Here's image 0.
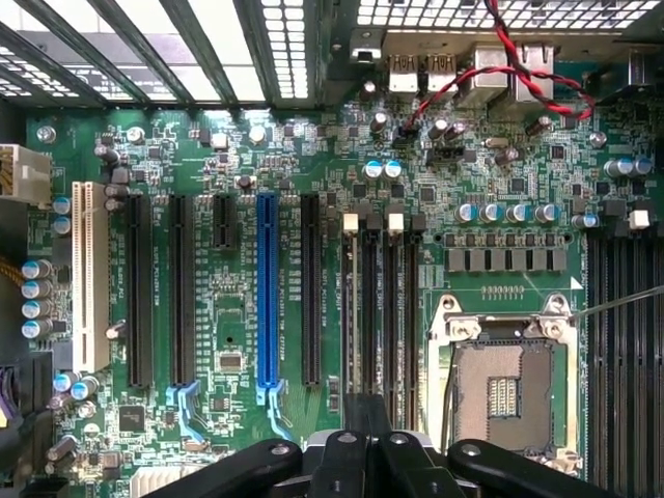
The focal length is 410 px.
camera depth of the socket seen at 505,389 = 203 millimetres
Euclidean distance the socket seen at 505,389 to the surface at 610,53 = 164 millimetres
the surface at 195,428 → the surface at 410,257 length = 134 millimetres
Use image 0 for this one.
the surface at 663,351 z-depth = 205 millimetres
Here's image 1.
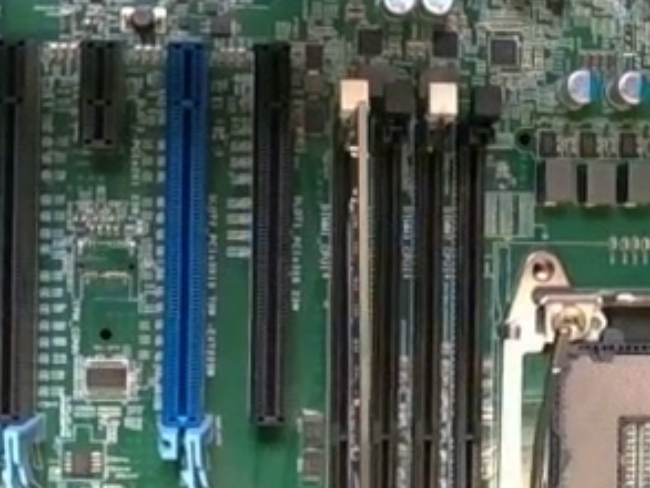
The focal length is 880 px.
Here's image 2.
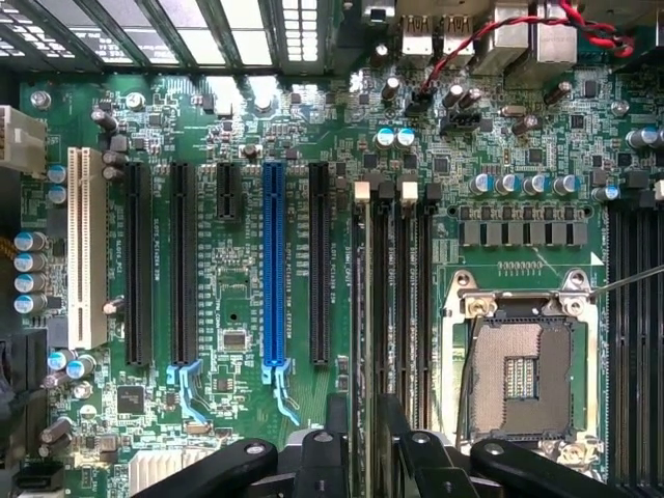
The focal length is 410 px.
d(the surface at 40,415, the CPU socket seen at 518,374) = 219 millimetres
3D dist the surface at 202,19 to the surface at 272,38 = 27 millimetres
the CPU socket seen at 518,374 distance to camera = 193 millimetres
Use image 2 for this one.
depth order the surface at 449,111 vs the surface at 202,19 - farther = The surface at 449,111
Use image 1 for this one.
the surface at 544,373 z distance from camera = 219 millimetres
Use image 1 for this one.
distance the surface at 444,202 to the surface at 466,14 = 48 millimetres
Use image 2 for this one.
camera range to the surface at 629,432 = 196 millimetres
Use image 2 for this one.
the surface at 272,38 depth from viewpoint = 158 millimetres
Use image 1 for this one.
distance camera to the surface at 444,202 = 217 millimetres
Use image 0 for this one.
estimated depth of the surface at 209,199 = 198 millimetres
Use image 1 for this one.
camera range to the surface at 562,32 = 220 millimetres
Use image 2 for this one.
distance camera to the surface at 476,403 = 192 millimetres
